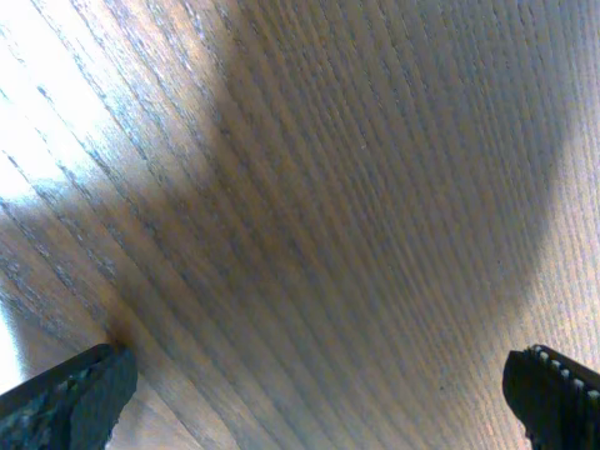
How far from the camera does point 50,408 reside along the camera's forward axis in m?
0.07

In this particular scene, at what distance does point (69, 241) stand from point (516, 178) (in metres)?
0.13

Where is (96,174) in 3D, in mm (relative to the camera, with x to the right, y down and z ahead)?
(-42, -11, 87)

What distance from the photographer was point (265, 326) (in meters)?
0.11

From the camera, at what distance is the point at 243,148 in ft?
0.31

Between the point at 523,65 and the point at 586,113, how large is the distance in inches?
1.37

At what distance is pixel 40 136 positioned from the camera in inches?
3.21

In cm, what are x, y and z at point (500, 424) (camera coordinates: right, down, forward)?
(8.6, 8.5, 16.8)

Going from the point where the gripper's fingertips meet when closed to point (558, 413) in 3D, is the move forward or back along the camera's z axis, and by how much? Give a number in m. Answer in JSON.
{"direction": "back", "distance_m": 0.017}

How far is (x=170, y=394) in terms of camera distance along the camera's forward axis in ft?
0.36

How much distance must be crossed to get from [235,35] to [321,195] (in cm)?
4.2

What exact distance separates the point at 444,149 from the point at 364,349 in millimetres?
66

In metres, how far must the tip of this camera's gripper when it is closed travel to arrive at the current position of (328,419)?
0.05

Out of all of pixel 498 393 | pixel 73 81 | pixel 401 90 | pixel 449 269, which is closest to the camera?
pixel 73 81

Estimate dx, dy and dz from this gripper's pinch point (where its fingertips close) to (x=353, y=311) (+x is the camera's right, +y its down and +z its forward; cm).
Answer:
(1.2, -0.8, 2.6)

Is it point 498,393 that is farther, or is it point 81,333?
point 498,393

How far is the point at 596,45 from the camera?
122mm

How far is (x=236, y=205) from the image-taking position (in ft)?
0.33

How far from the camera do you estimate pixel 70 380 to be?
79mm

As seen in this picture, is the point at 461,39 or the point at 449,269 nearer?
the point at 461,39

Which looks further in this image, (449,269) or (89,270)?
(449,269)

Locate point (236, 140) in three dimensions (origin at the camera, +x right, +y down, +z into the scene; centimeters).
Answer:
(-1.4, -1.9, 9.4)

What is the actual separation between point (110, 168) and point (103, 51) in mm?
23

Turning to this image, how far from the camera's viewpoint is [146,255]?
0.10m

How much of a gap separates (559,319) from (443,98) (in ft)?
0.36

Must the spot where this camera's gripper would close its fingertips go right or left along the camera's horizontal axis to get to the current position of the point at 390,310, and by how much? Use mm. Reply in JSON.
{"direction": "right", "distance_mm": 25}

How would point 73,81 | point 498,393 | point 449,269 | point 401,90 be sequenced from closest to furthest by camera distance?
point 73,81 → point 401,90 → point 449,269 → point 498,393
